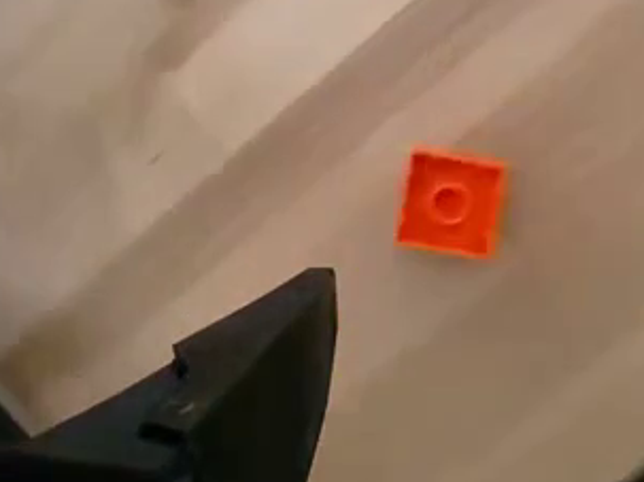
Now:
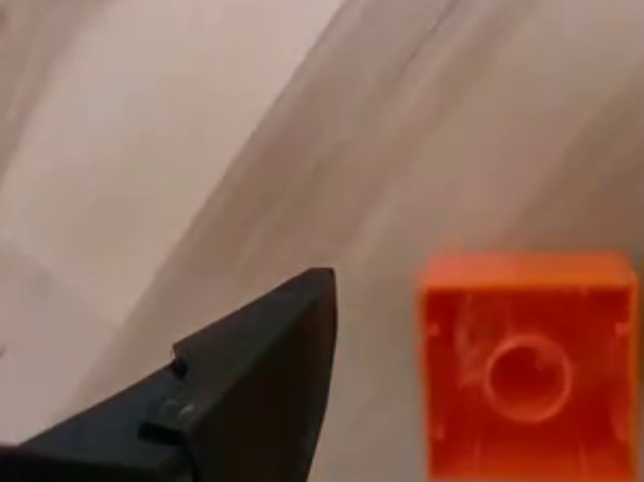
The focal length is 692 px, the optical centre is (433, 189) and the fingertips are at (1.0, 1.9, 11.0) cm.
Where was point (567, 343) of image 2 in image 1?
[472, 189]
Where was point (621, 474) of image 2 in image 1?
[480, 250]
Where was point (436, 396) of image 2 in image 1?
[408, 202]
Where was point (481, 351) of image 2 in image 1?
[432, 186]
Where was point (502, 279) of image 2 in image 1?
[449, 155]
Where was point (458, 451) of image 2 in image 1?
[411, 228]
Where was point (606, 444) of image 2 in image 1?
[478, 239]
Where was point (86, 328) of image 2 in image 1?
[212, 151]
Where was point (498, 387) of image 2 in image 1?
[436, 203]
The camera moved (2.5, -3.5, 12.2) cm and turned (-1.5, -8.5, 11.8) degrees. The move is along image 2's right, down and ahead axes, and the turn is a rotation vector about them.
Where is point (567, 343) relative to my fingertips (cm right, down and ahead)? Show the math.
In image 1: (472, 189)
Lens distortion: small
With the camera's turn undone = (472, 189) rotated by (1.5, 8.5, -11.8) degrees = (573, 152)
Disparity in y = 152 - 343 = -191 px
Pixels from centre = 152 - 189 = -37 px
Depth = (focal length * move down - pixels from centre * move ahead) / disparity = (692 * (-3.5) - (-37) * 12.2) / (-191) = (-2422 - (-451.4)) / (-191) = -1970.6 / (-191) = 10.3 cm
Right of the camera = (x - centre x) * depth / focal length = (567 - 433) * 10.3 / 692 = 2.0 cm
Down from the camera = (y - centre y) * depth / focal length = (343 - 189) * 10.3 / 692 = 2.3 cm
From the fingertips = (right, down, depth) - fingertips = (2.0, 2.3, 10.3) - (1.0, 1.9, 11.0) = (1.0, 0.4, -0.7) cm
Between the fingers? yes
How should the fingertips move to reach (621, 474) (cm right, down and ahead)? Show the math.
In image 1: (480, 250)
Lens distortion: small
With the camera's turn undone = (480, 250) rotated by (1.5, 8.5, -11.8) degrees = (594, 211)
Disparity in y = 211 - 474 = -263 px
Pixels from centre = 211 - 189 = 22 px
Depth = (focal length * move down - pixels from centre * move ahead) / disparity = (692 * (-3.5) - 22 * 12.2) / (-263) = (-2422 - 268.4) / (-263) = -2690.4 / (-263) = 10.2 cm
Right of the camera = (x - centre x) * depth / focal length = (621 - 433) * 10.2 / 692 = 2.8 cm
Down from the camera = (y - centre y) * depth / focal length = (474 - 189) * 10.2 / 692 = 4.2 cm
From the fingertips = (right, down, depth) - fingertips = (2.8, 4.2, 10.2) - (1.0, 1.9, 11.0) = (1.8, 2.3, -0.8) cm
Between the fingers? no
